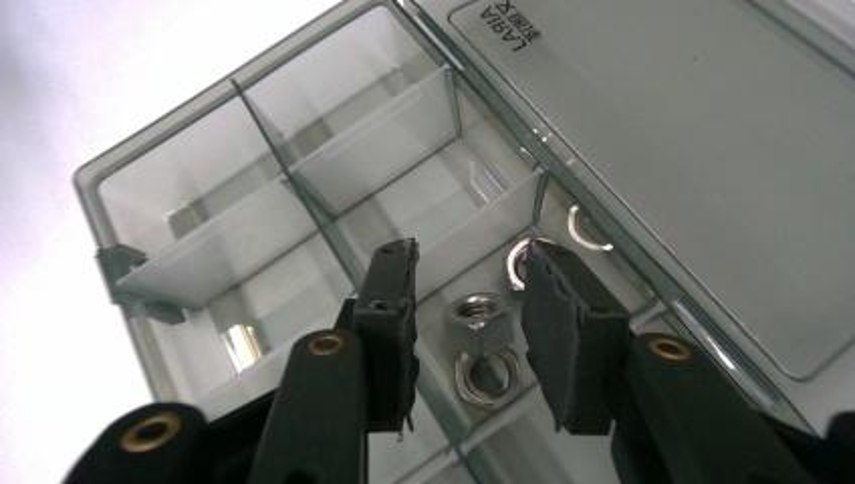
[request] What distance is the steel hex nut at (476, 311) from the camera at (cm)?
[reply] Its depth is about 13.6 cm.
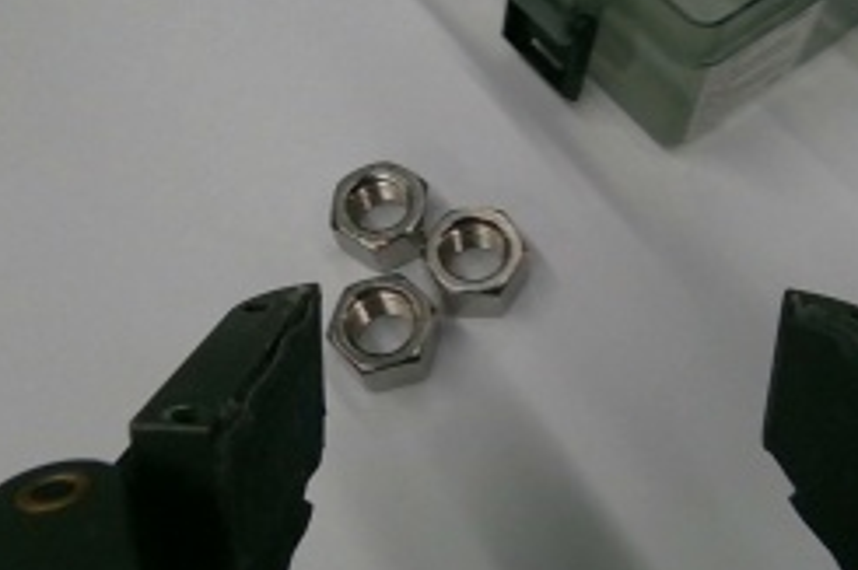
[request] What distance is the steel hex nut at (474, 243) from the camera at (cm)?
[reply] Its depth is about 17.3 cm.
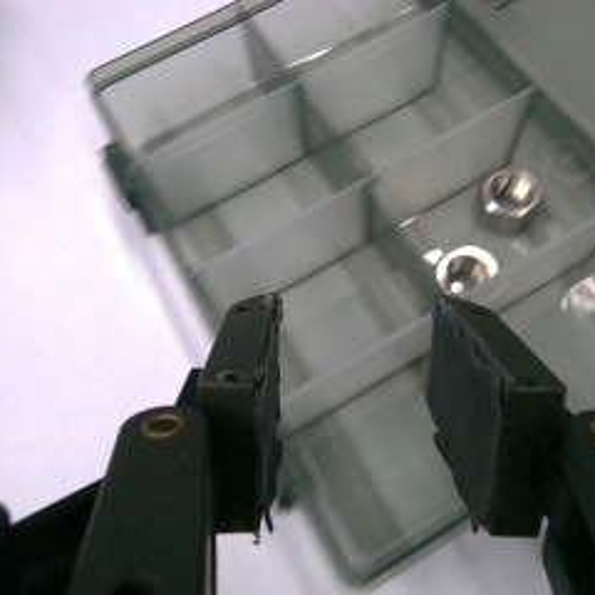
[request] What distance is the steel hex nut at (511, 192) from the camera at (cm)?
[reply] Its depth is about 20.3 cm.
